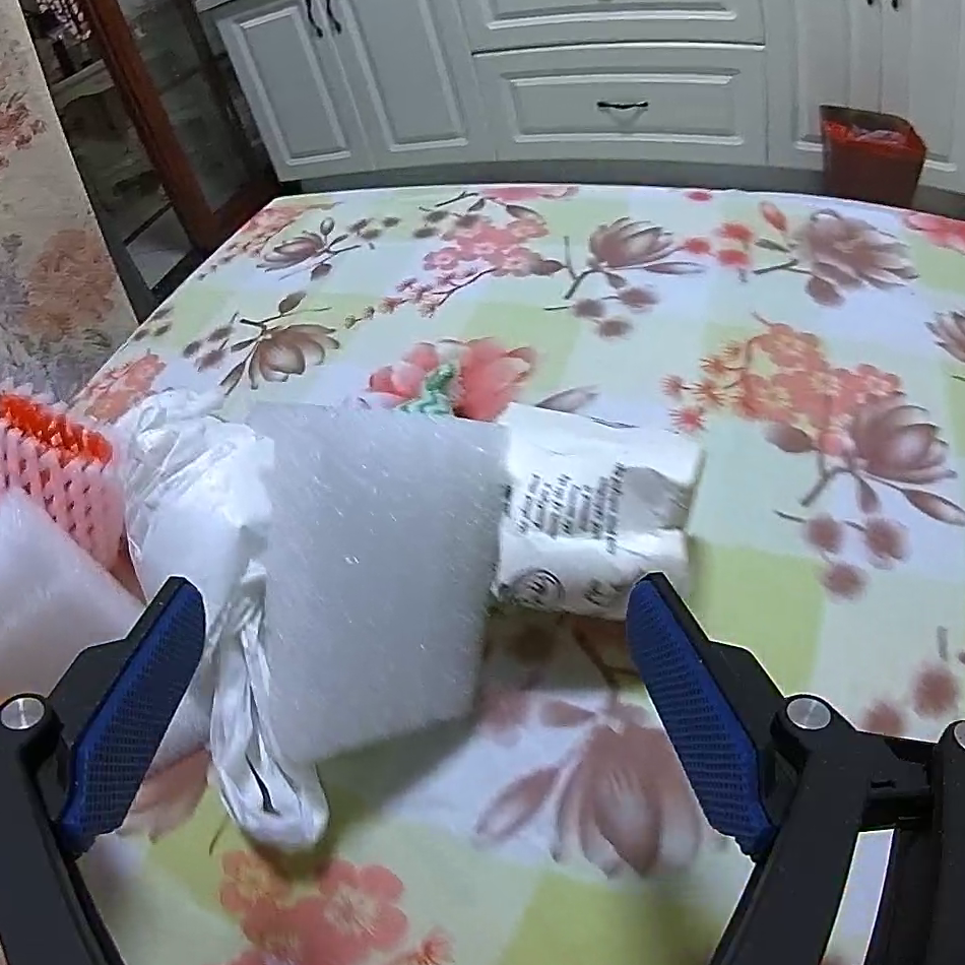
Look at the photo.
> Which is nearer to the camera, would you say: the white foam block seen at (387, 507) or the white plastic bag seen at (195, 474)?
the white foam block
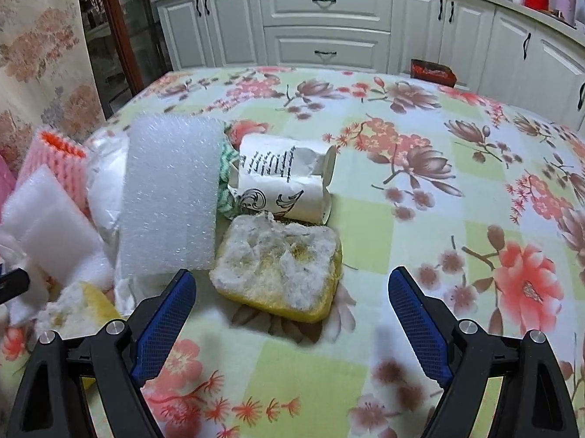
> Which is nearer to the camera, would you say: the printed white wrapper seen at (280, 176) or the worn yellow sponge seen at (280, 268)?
the worn yellow sponge
